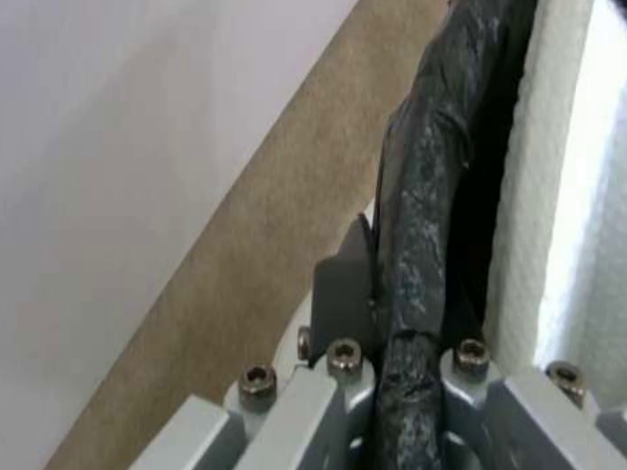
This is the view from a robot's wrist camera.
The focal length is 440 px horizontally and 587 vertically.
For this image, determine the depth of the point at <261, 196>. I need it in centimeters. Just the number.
57.0

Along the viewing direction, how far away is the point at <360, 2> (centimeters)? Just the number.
73.3

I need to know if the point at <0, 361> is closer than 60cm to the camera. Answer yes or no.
Yes

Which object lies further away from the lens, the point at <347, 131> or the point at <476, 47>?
point at <347, 131>

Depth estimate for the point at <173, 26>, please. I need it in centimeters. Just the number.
37.5

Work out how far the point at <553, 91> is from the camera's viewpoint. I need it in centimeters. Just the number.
12.7

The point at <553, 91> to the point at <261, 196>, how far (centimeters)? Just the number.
46.4

